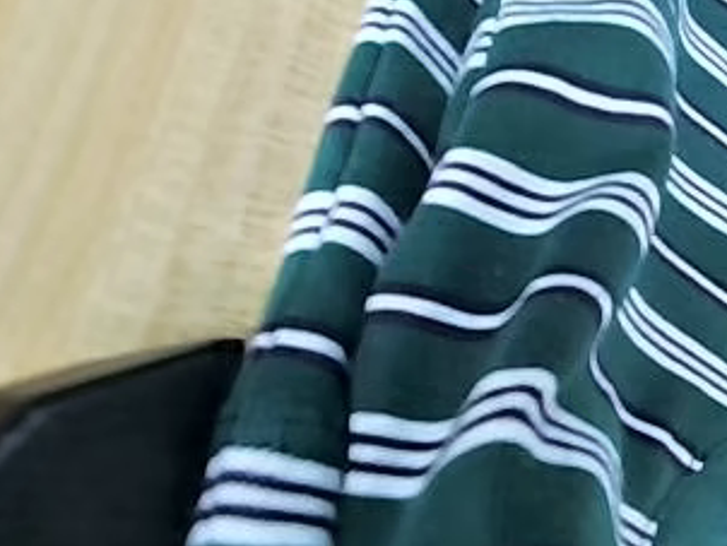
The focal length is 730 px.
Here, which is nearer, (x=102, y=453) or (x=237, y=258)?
(x=102, y=453)

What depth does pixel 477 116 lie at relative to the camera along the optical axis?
0.104 metres

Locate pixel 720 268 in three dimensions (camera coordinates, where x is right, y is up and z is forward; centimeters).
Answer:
(6.8, 0.1, 13.0)

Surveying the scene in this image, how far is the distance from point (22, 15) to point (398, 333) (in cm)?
7.0

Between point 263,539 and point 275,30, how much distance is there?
8.5cm

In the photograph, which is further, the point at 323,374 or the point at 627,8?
the point at 627,8

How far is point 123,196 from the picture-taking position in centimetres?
11.2

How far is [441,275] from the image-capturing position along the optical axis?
9.3 cm

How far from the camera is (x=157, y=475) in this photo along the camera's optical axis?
7.8 centimetres

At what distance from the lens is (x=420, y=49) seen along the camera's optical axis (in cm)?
11.5

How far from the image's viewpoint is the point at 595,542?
69 mm

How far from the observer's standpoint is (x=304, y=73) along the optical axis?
12.4cm

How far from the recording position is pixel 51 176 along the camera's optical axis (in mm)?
109

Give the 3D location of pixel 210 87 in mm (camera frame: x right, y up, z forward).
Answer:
(-23, 29, 123)

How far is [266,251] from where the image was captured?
0.344 feet

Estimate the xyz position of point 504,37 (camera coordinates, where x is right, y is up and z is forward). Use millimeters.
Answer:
(22, 36, 112)

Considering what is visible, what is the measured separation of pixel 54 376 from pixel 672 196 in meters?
0.104

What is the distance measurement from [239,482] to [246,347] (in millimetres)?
17

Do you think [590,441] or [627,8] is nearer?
[590,441]

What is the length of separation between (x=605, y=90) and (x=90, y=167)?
7.6 centimetres
